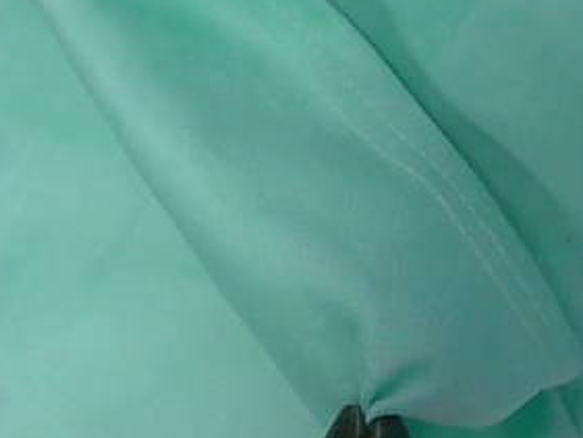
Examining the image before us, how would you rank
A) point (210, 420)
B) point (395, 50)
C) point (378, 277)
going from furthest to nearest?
1. point (210, 420)
2. point (395, 50)
3. point (378, 277)

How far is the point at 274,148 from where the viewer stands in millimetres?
175

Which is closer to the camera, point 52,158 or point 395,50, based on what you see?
point 395,50

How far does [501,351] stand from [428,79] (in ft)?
0.22

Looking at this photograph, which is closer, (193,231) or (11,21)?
(193,231)

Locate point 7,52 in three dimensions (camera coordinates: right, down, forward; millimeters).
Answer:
(-79, -46, 244)

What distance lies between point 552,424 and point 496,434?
0.01 m

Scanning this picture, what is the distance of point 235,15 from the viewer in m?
0.18

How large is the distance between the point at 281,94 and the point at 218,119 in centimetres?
1.5

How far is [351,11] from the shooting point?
19.7cm

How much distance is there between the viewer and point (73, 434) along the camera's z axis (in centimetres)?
24.6

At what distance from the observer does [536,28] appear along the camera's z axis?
181 millimetres

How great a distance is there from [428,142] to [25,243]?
0.432ft

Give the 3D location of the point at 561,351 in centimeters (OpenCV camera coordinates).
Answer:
(5.8, 2.8, 16.8)

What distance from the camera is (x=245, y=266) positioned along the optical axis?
0.556ft

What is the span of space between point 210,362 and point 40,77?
0.303 ft

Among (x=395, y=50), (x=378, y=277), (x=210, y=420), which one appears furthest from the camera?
(x=210, y=420)

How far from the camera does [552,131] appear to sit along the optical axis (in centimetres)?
17.9

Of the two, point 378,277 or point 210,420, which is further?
point 210,420

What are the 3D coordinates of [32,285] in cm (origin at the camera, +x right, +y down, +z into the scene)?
(-7.6, 2.0, 24.8)

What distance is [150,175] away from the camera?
18.6cm

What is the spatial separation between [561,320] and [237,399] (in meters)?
0.10

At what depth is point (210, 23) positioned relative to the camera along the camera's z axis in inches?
7.27
